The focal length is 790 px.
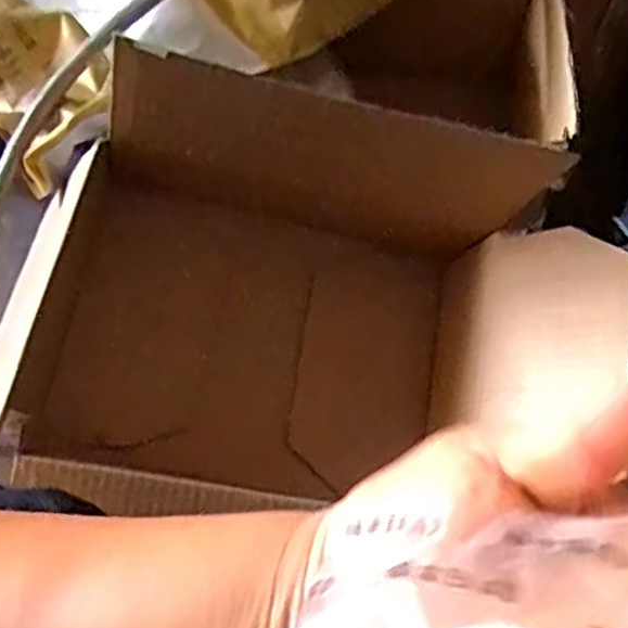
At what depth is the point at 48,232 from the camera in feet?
1.913

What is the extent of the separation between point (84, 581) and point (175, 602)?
3.0 cm

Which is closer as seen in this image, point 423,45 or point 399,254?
point 399,254

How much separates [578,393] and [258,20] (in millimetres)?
368

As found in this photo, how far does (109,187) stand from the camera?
50.4 centimetres

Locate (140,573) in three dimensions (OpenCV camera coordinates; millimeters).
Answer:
(-52, 78, 239)

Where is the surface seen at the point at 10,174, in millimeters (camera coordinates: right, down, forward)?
(-227, -105, 580)

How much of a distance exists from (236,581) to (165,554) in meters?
0.027

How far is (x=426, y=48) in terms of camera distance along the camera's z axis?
2.307ft

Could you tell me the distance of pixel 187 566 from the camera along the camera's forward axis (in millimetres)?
239

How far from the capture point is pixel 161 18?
56.3 centimetres

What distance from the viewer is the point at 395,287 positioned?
63.3 cm

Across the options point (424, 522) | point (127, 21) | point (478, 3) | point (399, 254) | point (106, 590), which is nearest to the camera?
point (424, 522)

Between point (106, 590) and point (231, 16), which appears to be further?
point (231, 16)

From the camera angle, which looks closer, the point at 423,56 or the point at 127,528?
the point at 127,528

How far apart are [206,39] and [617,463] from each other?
1.580 ft

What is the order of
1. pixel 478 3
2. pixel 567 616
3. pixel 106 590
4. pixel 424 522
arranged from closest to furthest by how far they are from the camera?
pixel 567 616 < pixel 424 522 < pixel 106 590 < pixel 478 3

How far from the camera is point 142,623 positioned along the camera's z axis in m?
0.227

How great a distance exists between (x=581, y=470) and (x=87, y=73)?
50.0 centimetres

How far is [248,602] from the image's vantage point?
22.7cm

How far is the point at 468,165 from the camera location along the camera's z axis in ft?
1.934

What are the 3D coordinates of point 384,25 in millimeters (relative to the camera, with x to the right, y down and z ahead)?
(59, -243, 663)

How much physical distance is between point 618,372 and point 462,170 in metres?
0.198
